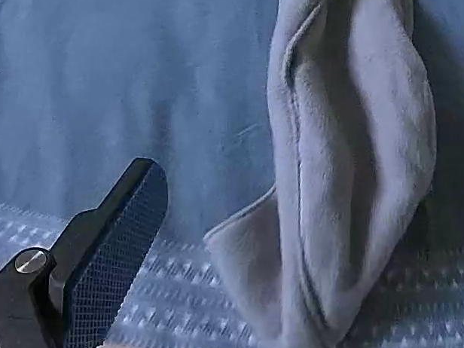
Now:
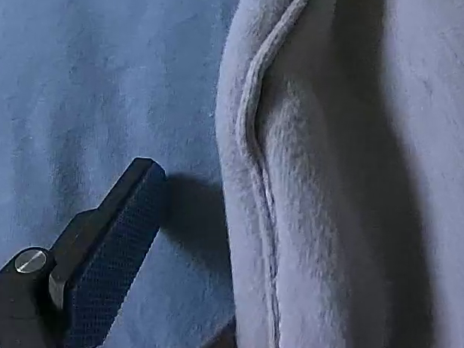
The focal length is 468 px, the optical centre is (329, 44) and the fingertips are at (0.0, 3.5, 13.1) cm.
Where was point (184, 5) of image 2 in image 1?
[234, 31]
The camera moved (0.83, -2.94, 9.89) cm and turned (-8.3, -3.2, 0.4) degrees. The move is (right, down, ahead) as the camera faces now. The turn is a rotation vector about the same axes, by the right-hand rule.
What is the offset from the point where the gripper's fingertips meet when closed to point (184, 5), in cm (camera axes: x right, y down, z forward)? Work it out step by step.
Same point in image 1: (234, 31)
Lens distortion: small
Without the rotation = (234, 31) rotated by (8.3, 3.2, -0.4) degrees = (259, -37)
Parallax in x = 259 - 184 = 75 px
Pixels from centre = 259 - 329 = -70 px
Depth = (focal length * move right - pixels from centre * move ahead) / parallax = (468 * 0.83 - (-70) * 9.89) / 75 = (388.44 - (-692.3)) / 75 = 1080.74 / 75 = 14.4 cm
Right of the camera = (x - centre x) * depth / focal length = (184 - 329) * 14.4 / 468 = -4.5 cm
Down from the camera = (y - centre y) * depth / focal length = (5 - 44) * 14.4 / 468 = -1.2 cm
Offset = (right, down, depth) - fingertips = (-4.5, -1.2, 14.4) - (0.0, 3.5, 13.1) = (-4.5, -4.7, 1.3) cm
Between the fingers? no
